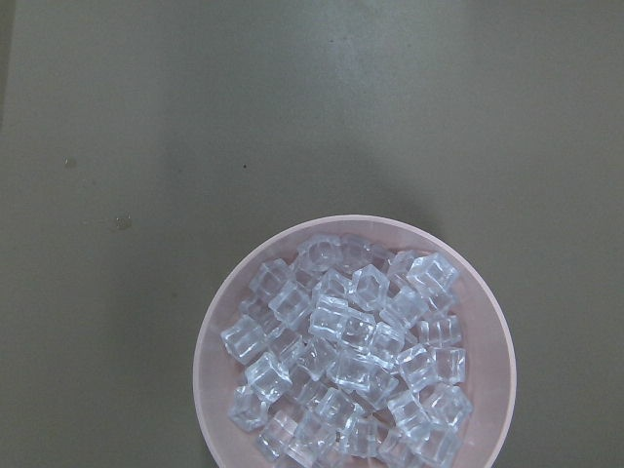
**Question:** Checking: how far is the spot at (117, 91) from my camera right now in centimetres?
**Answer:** 38.3cm

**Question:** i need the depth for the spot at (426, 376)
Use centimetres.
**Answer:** 31.9cm

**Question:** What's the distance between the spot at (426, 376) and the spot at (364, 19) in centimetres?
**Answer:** 29.3cm

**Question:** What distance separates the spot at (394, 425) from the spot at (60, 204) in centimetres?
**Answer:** 32.0cm

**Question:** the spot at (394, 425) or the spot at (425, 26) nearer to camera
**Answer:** the spot at (394, 425)

